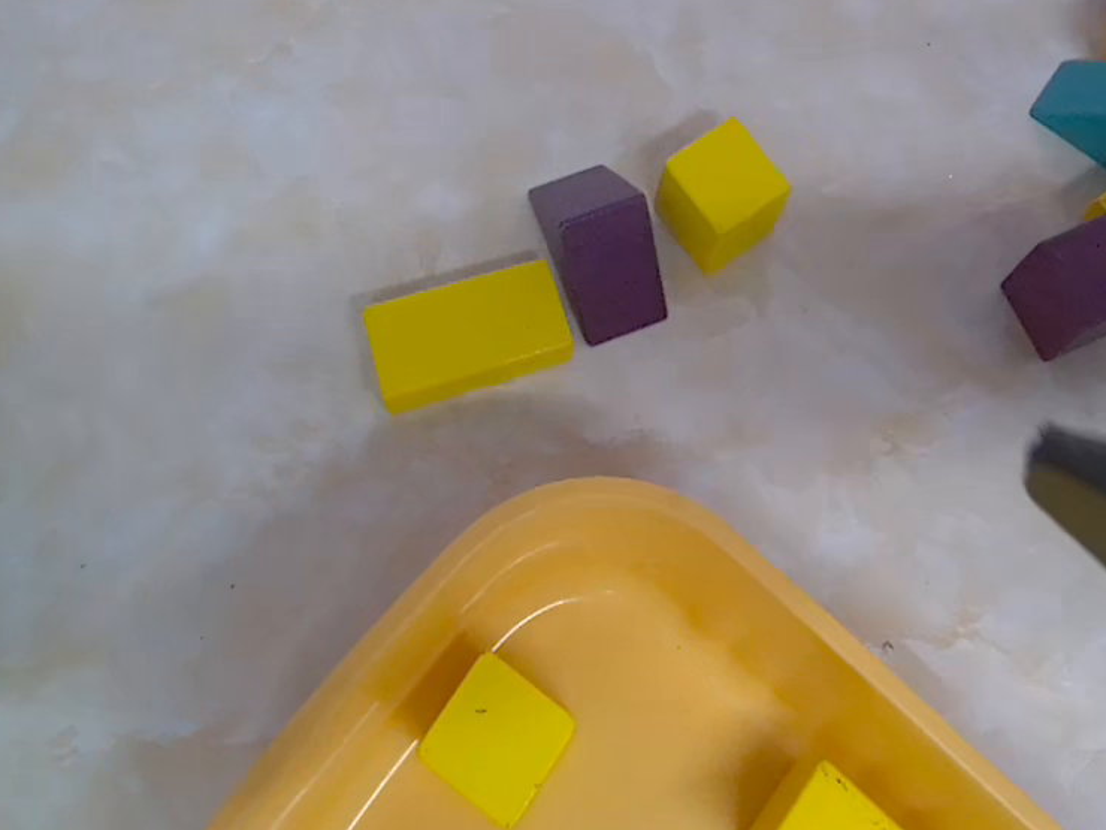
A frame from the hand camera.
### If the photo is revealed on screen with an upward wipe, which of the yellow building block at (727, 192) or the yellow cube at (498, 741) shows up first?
the yellow cube

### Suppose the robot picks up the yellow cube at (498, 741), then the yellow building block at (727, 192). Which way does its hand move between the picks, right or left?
right

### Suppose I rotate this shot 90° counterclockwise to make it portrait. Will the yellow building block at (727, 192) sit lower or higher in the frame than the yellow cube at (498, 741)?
higher

